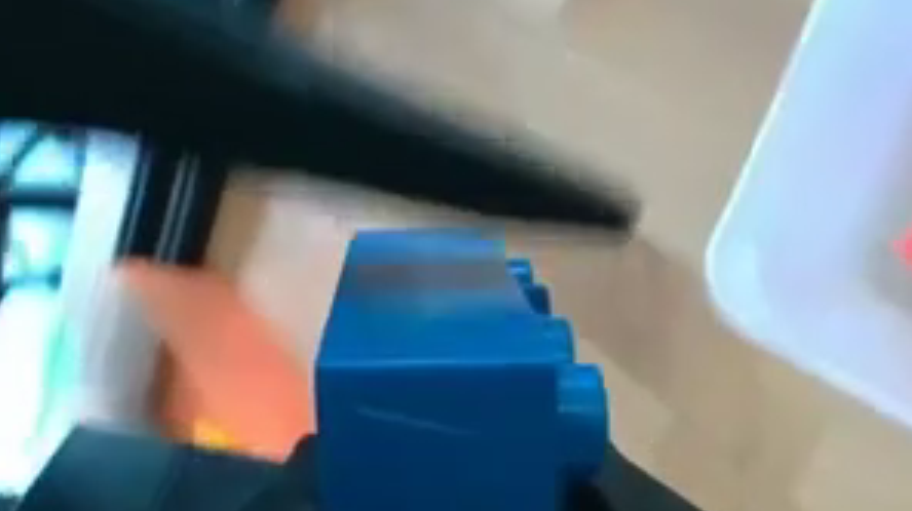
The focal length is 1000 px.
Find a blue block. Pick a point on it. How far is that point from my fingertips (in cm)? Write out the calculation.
Where the fingertips would meet: pixel (457, 487), depth ≈ 11.0 cm
Blue block: pixel (463, 420), depth ≈ 8.4 cm
Ahead = object depth − fingertip depth = 8.4 − 11.0 = -2.6 cm
Right of the fingertips ≈ -0.2 cm
Down from the fingertips ≈ -1.0 cm
Straight-line distance = √(ahead² + right² + down²) = √((-2.6)² + (-0.2)² + (-1.0)²) = 2.8 cm
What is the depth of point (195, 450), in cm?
15.0
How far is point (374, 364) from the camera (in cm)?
8.4
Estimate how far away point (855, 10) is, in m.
0.25
